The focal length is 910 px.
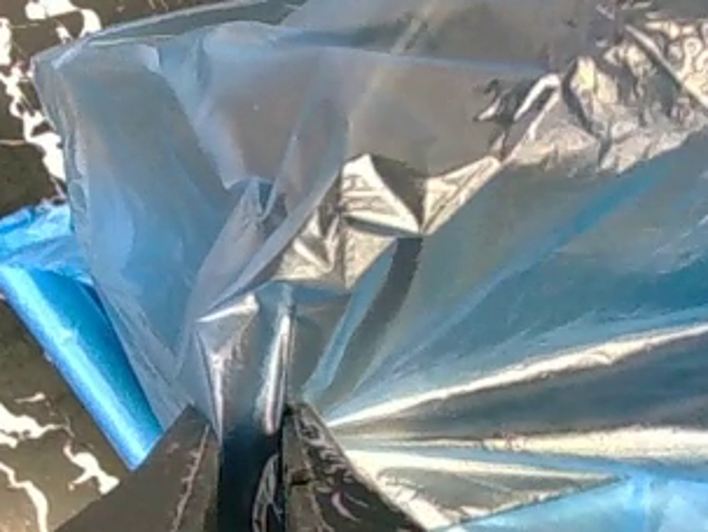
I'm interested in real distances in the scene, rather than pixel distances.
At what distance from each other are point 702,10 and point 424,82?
0.159 feet

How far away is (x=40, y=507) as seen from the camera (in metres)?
0.375

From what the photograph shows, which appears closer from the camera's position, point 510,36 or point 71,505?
point 510,36

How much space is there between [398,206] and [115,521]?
58 mm

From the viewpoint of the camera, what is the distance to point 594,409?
0.476 feet

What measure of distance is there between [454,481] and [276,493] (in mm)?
29

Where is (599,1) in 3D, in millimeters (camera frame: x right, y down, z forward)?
(37, -40, 143)

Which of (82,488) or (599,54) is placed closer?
(599,54)

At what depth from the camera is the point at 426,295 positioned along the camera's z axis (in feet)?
0.425

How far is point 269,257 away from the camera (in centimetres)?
12.5

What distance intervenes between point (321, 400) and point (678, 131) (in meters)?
0.068

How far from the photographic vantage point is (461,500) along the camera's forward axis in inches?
5.45

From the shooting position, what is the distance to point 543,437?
14.3cm

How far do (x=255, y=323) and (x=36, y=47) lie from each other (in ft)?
0.998

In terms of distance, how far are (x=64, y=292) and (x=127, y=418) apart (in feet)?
0.188

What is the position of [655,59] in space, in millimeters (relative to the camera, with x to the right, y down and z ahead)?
(45, -31, 144)

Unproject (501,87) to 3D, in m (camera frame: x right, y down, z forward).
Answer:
(0.021, -0.026, 0.135)

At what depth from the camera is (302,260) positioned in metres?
0.123

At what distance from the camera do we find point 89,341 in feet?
1.184

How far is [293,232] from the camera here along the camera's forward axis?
124mm

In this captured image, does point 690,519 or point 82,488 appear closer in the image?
point 690,519
